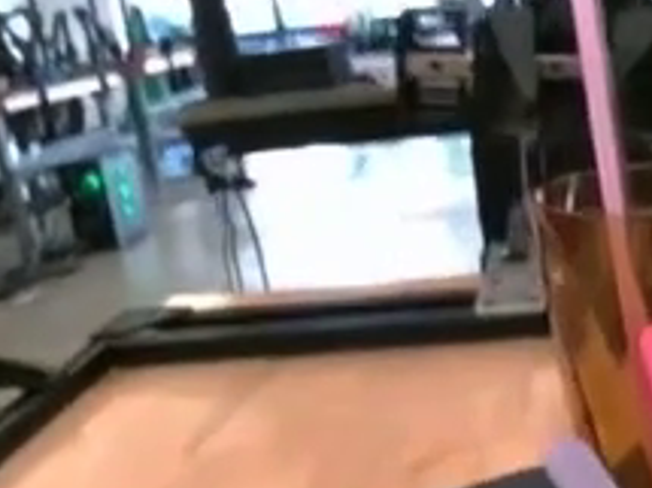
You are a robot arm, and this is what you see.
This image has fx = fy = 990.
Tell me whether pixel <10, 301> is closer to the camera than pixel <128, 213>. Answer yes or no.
Yes.
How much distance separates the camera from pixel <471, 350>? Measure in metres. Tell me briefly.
0.69m from the camera.
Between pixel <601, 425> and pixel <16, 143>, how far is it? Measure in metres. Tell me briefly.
That's roughly 5.22m.
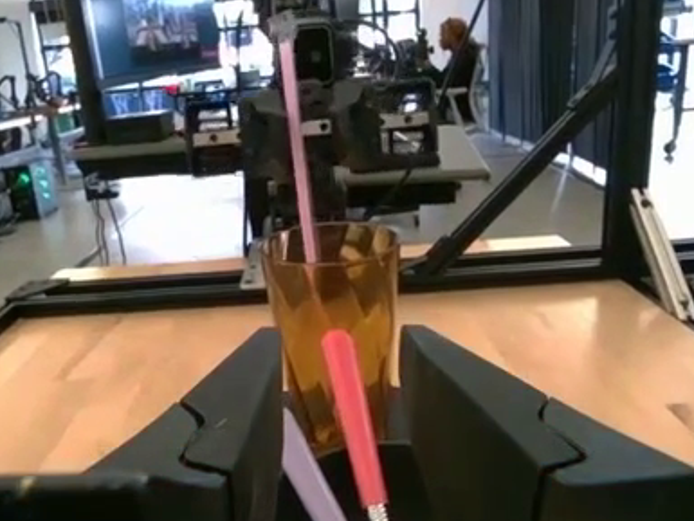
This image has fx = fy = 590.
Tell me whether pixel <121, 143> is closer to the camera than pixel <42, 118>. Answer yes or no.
Yes.
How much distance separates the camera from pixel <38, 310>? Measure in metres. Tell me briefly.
0.69m from the camera.
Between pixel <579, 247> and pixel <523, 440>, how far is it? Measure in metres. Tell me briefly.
That's roughly 0.75m.
